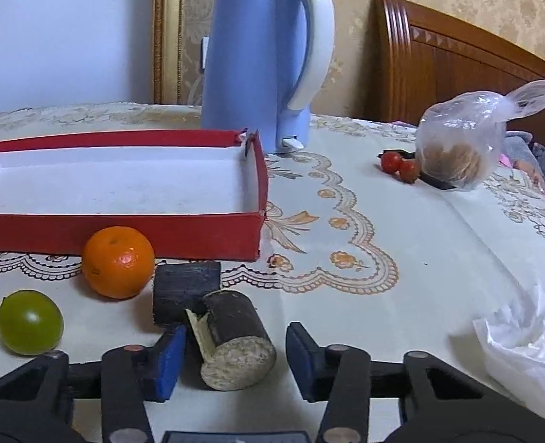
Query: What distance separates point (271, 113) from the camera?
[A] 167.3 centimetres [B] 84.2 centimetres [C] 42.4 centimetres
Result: C
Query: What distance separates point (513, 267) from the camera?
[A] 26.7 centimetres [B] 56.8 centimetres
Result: A
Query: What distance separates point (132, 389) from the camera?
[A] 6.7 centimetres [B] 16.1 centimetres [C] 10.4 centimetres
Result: A
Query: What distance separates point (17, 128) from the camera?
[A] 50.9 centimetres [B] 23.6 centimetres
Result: A
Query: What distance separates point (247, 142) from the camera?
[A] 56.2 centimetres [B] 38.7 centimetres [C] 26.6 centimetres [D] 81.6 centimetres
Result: B
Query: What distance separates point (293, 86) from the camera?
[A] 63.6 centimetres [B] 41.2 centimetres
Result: B
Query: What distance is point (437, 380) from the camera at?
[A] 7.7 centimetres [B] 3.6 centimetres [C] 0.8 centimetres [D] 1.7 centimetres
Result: A
